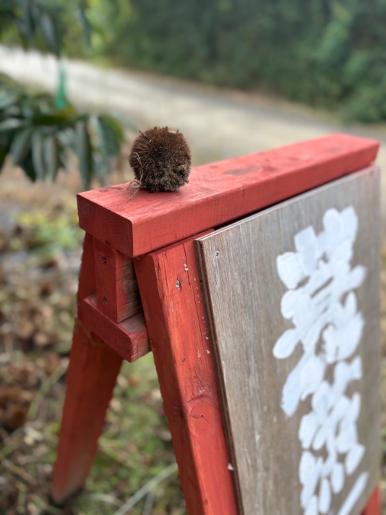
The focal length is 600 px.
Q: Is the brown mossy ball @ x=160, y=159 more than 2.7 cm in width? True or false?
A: True.
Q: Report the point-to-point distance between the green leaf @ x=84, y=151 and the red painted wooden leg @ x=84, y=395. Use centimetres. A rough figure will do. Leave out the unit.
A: 41
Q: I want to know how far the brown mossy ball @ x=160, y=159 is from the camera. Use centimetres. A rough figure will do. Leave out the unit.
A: 62
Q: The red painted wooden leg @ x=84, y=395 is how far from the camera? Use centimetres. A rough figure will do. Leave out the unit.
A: 82
